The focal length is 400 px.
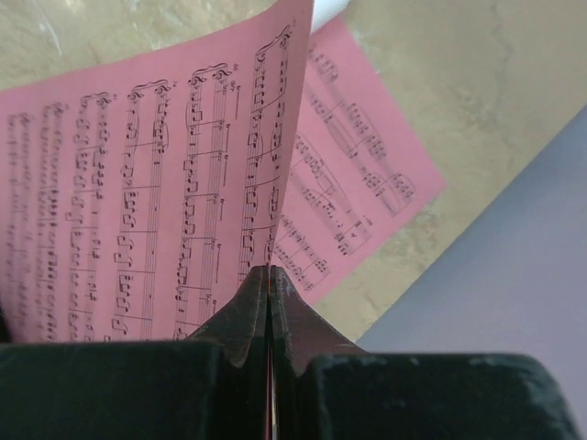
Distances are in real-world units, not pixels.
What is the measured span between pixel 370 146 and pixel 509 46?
0.582ft

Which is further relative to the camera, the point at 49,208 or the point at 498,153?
the point at 498,153

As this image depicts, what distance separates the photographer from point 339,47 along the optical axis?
35.4cm

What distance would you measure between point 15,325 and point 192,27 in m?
0.274

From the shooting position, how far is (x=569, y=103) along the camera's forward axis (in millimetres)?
440

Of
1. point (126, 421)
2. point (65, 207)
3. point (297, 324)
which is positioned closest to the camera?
point (126, 421)

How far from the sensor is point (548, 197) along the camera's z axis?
1.374ft

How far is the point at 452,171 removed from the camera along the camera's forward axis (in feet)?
1.350

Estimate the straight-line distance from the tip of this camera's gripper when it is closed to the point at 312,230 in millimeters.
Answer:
232

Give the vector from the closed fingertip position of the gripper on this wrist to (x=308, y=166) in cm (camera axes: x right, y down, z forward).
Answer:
(2.3, -7.7, 21.8)

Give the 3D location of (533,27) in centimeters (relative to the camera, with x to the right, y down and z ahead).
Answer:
(23.9, -19.2, 41.0)

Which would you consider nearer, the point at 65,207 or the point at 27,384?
the point at 27,384

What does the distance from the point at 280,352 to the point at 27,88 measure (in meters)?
0.315

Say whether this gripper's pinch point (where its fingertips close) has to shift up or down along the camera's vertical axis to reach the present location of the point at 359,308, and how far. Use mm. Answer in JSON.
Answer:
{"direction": "down", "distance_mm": 62}

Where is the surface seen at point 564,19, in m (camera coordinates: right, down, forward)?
(0.275, -0.204, 0.419)

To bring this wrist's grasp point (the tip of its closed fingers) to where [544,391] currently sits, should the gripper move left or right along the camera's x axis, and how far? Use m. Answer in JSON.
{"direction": "right", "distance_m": 0.030}

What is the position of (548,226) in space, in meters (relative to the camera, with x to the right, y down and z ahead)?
(0.244, 0.007, 0.392)

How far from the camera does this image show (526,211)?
1.393 feet

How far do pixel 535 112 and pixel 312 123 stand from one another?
24.7 cm

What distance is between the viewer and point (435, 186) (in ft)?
1.338

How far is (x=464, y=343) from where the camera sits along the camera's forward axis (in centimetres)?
36.1

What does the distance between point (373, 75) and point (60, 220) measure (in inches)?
11.37

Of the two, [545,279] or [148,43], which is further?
[545,279]

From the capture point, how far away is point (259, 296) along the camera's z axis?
0.354 ft

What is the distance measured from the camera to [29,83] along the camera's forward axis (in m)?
0.288

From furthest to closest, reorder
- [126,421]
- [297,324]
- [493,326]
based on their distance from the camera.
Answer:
[493,326] → [297,324] → [126,421]

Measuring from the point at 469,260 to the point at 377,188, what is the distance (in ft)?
0.435
